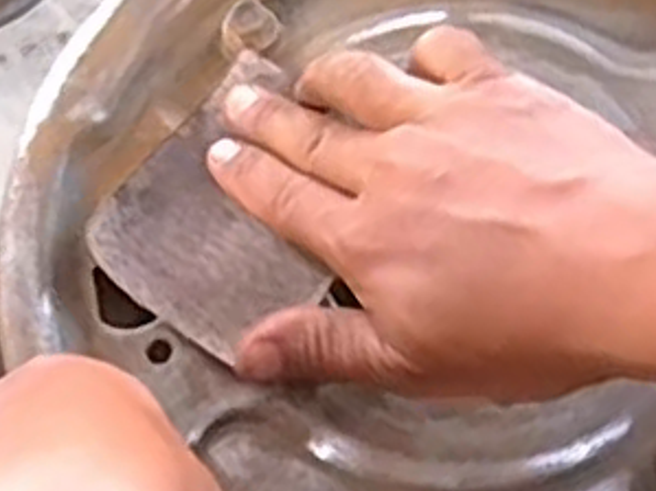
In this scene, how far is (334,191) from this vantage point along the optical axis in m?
0.38

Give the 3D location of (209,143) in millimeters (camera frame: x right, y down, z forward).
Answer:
(-42, -36, 428)

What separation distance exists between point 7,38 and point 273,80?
0.47 meters

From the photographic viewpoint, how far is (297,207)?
0.39 metres

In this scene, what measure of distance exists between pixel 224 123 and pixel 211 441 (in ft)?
0.36

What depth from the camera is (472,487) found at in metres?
0.38

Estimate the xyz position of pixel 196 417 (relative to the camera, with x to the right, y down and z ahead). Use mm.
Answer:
(-43, 56, 393)

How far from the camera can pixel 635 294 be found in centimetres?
31.4

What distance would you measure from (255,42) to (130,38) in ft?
0.15

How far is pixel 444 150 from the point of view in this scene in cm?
35.2

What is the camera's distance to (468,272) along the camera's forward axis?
336 millimetres

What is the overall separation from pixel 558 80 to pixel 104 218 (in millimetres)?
163

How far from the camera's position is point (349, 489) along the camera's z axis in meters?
0.39

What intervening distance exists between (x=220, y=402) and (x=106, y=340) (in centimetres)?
4.5

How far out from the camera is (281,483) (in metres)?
0.39

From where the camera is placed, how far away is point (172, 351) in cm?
40.2

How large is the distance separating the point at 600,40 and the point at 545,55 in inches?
0.79

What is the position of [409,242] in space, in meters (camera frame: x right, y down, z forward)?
(0.022, -0.001, 0.347)
